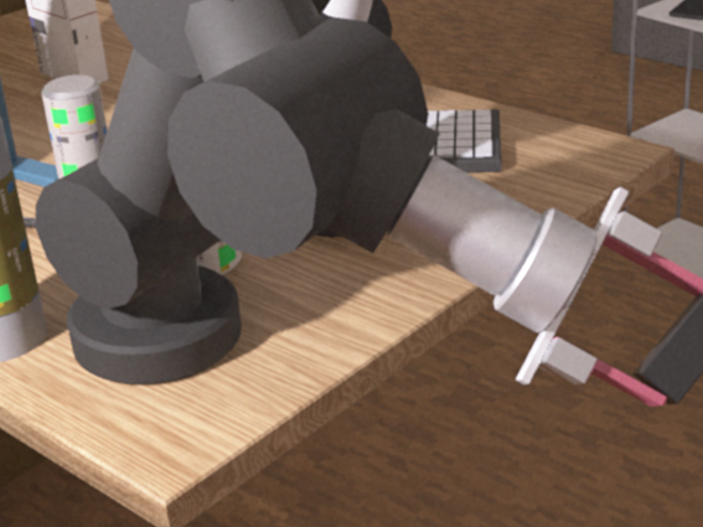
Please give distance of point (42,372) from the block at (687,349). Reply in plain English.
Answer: roughly 510 mm
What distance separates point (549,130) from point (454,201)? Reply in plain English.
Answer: I'd say 650 mm.
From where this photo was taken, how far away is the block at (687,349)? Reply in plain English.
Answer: Its depth is about 715 mm.
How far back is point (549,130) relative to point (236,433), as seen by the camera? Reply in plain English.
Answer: 422 mm behind.
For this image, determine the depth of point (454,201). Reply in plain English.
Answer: The depth is 697 mm.
